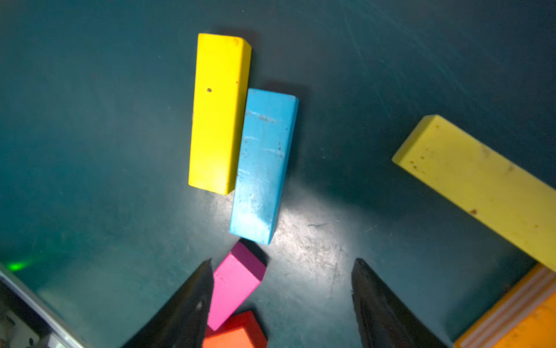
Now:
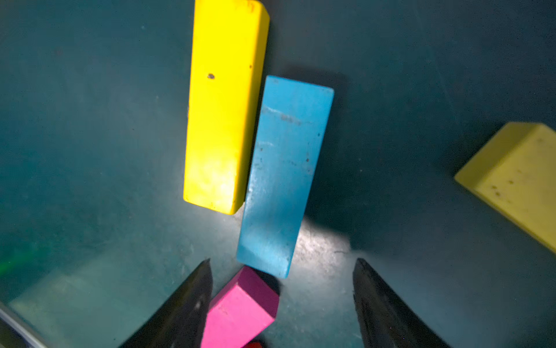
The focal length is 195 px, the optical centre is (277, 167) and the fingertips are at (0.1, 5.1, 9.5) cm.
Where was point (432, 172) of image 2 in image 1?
[375, 155]
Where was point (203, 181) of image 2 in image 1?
[204, 169]
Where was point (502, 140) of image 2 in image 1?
[418, 128]
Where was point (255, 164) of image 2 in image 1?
[242, 154]
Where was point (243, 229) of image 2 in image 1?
[234, 206]
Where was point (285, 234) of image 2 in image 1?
[266, 207]
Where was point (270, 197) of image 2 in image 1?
[253, 178]
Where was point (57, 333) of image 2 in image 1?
[78, 316]
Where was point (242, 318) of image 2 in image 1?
[235, 281]
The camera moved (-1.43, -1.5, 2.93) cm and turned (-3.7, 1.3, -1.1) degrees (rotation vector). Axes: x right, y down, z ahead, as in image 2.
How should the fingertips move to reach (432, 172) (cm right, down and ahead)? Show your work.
Match in image 1: (375, 155)
Lens distortion: small
Corrected for the turn = (375, 155) rotated by (3.7, -1.3, 1.1) degrees = (370, 144)
Shift in x = 370 - 432 = -62 px
Pixels from centre = 370 - 277 = 93 px
Depth = (focal length * move right - pixels from centre * move ahead) / shift = (195 * (-1.43) - 93 * 2.93) / (-62) = (-278.85 - 272.49) / (-62) = -551.34 / (-62) = 8.9 cm
Right of the camera = (x - centre x) * depth / focal length = (432 - 277) * 8.9 / 195 = 7.1 cm
Down from the camera = (y - centre y) * depth / focal length = (172 - 167) * 8.9 / 195 = 0.2 cm
From the fingertips = (right, down, depth) - fingertips = (7.1, 0.2, 8.9) - (0.1, 5.1, 9.5) = (7.0, -4.9, -0.6) cm
Between the fingers? no
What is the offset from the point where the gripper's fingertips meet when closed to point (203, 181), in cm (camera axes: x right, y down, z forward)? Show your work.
Match in image 1: (204, 169)
Lens distortion: small
Corrected for the turn = (204, 169) rotated by (3.7, -1.3, 1.1) degrees = (199, 155)
Shift in y = 155 - 181 = -26 px
Pixels from centre = 155 - 167 = -12 px
Depth = (focal length * move down - pixels from centre * move ahead) / shift = (195 * (-1.5) - (-12) * 2.93) / (-26) = (-292.5 - (-35.16)) / (-26) = -257.34 / (-26) = 9.9 cm
Right of the camera = (x - centre x) * depth / focal length = (203 - 277) * 9.9 / 195 = -3.8 cm
Down from the camera = (y - centre y) * depth / focal length = (181 - 167) * 9.9 / 195 = 0.7 cm
From the fingertips = (right, down, depth) - fingertips = (-3.8, 0.7, 9.9) - (0.1, 5.1, 9.5) = (-3.9, -4.4, 0.4) cm
Between the fingers? no
